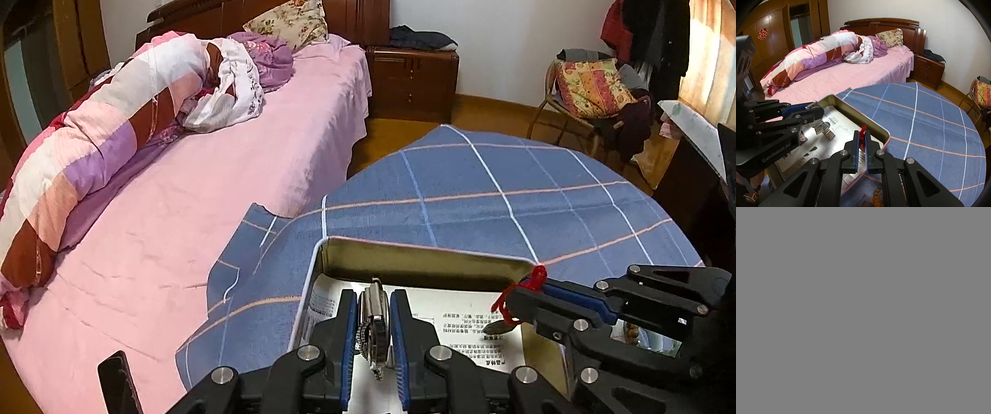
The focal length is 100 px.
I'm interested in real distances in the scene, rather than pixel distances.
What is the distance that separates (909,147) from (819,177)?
168 mm

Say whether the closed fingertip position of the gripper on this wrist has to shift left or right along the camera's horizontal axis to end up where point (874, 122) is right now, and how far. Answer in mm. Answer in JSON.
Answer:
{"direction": "right", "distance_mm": 21}

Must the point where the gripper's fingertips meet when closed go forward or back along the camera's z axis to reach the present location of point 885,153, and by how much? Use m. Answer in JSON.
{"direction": "back", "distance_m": 0.061}

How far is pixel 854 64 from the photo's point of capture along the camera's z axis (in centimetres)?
83.3

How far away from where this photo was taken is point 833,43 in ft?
2.310

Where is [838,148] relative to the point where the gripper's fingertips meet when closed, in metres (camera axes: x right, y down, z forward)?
(-0.040, 0.036, 0.035)

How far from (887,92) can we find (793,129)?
0.243 meters

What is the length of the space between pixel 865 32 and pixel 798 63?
1660 millimetres

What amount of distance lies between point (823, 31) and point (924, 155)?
3.369 m

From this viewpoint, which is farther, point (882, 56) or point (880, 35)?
point (880, 35)

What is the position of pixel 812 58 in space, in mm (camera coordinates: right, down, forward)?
(-410, -434, 684)

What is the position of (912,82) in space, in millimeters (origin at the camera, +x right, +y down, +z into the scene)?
(186, -93, 306)

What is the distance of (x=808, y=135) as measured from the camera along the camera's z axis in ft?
0.577

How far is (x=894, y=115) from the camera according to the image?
0.215 m

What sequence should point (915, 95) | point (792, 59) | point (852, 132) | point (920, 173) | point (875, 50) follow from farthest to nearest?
point (875, 50) > point (792, 59) > point (915, 95) > point (852, 132) > point (920, 173)

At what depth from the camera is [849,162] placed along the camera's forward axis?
0.065 meters

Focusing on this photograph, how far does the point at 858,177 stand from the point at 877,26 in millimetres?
2126

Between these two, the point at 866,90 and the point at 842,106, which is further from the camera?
the point at 866,90

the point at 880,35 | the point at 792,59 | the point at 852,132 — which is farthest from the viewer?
the point at 880,35

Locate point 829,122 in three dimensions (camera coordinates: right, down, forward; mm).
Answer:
(-67, 29, 202)

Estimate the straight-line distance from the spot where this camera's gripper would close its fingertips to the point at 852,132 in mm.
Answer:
59

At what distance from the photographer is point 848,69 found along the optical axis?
759 mm

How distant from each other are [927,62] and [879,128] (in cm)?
157.6

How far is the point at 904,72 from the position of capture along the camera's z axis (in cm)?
101.1

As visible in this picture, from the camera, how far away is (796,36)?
2.055 metres

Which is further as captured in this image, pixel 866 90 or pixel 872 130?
pixel 866 90

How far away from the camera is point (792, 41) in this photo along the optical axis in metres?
1.447
